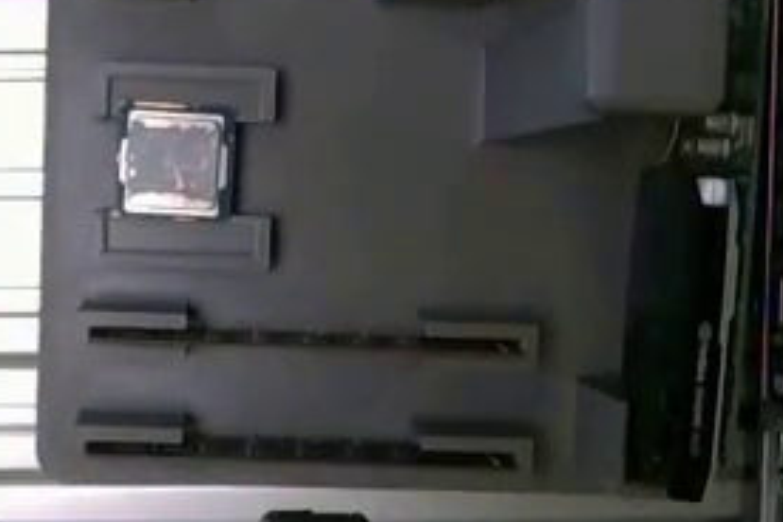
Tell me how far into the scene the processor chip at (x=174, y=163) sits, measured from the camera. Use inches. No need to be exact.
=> The depth is 14 inches.
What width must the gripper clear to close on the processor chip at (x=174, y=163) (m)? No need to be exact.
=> It measures about 0.03 metres.
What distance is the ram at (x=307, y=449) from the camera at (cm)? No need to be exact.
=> I'd estimate 37 centimetres.
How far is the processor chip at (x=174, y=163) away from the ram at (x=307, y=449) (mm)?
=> Approximately 104 millimetres.
